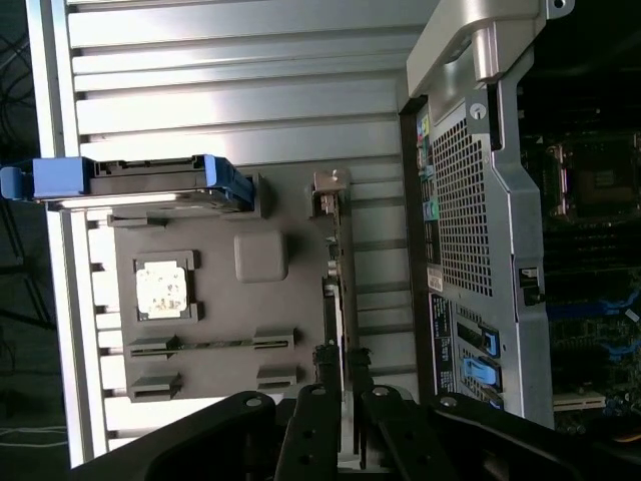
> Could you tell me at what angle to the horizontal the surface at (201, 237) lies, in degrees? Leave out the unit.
2
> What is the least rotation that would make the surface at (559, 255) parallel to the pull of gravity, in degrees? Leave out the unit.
83
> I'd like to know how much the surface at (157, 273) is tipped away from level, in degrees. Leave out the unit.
4
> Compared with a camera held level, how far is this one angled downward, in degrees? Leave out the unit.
89
